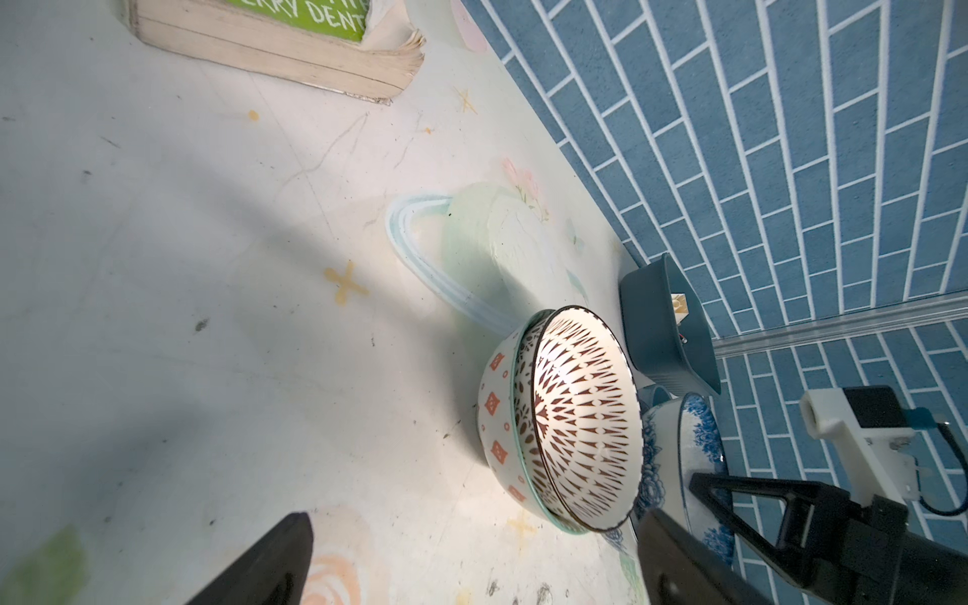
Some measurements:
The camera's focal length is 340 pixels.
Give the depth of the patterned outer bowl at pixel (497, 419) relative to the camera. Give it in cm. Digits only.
16.8
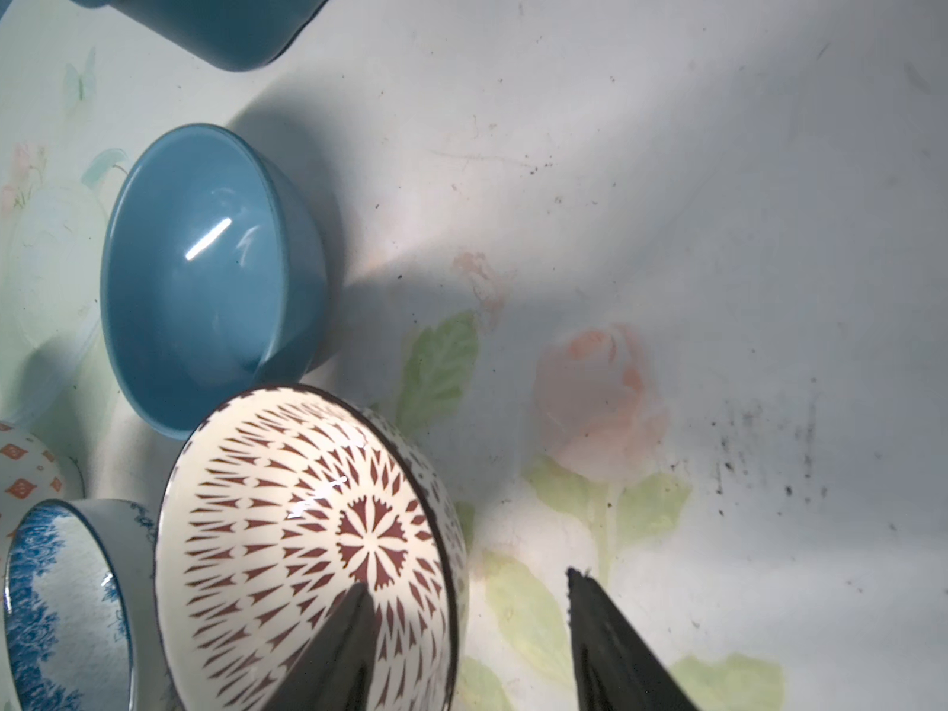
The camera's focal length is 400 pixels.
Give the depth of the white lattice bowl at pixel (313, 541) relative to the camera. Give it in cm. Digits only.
16.5
